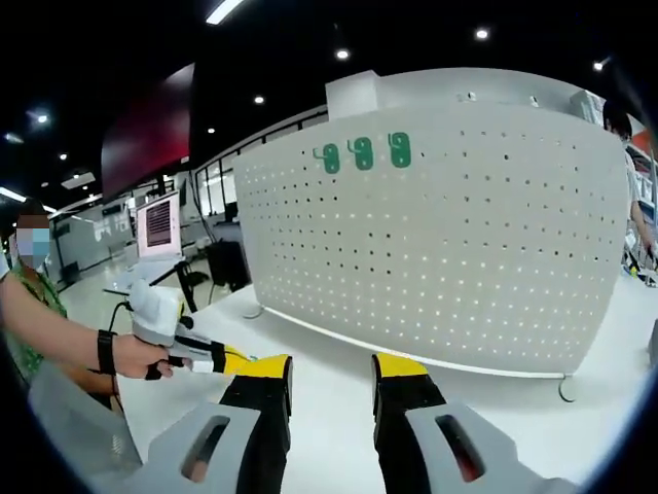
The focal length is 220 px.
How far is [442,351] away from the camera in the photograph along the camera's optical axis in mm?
282

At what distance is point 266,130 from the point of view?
13.118 ft

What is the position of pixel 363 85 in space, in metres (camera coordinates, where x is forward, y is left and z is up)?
(2.087, -0.382, 2.100)

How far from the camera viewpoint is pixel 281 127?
12.415 ft

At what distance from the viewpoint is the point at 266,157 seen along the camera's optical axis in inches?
14.24

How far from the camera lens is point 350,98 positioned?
2232mm

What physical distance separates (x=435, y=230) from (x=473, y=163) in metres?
0.095

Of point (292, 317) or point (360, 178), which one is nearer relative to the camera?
point (360, 178)

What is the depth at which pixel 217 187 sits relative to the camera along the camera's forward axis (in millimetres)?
5216

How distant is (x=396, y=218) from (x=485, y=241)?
118mm

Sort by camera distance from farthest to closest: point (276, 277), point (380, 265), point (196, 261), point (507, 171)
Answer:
point (196, 261) → point (276, 277) → point (380, 265) → point (507, 171)

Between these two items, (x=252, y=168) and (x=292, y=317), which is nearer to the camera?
(x=252, y=168)

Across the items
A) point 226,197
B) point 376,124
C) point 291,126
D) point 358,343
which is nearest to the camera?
point 376,124

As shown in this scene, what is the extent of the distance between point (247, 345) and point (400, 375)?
0.389 meters

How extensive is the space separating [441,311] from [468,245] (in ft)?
0.327

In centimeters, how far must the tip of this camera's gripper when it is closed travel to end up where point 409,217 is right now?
18.5

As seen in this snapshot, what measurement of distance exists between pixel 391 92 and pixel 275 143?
2.762 m

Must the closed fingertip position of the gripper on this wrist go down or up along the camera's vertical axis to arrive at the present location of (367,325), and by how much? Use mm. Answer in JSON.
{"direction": "down", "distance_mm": 63}

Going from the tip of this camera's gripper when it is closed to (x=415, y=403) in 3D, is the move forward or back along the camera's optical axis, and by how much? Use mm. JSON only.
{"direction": "back", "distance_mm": 68}

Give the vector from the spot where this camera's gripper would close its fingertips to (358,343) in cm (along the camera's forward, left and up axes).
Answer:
(24.7, -3.6, -10.7)

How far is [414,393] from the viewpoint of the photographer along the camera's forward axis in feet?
0.216

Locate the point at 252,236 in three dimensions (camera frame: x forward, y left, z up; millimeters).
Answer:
(458, 177, 41)

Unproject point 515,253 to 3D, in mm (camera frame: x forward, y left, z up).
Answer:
(189, -215, 2)

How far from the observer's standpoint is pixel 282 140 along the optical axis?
1.078 feet

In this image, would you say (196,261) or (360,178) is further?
(196,261)

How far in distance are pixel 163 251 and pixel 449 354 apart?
902mm

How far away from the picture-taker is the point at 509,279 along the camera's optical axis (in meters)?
0.201
